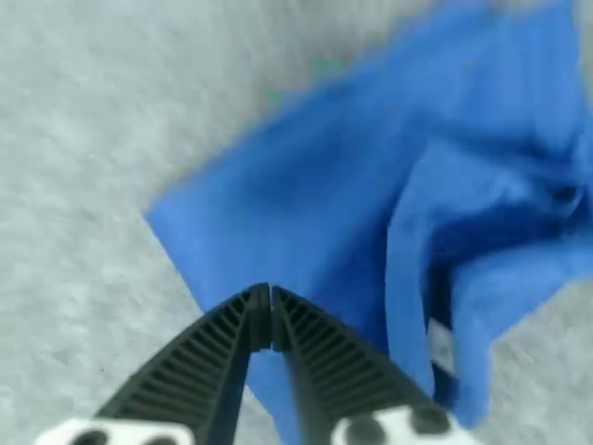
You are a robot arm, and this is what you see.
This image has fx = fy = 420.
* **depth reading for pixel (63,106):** 6.4 inches
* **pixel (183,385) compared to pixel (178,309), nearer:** pixel (183,385)
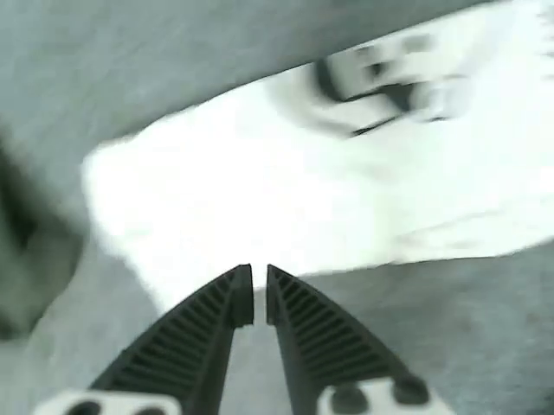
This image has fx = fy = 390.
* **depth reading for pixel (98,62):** 7.7 inches
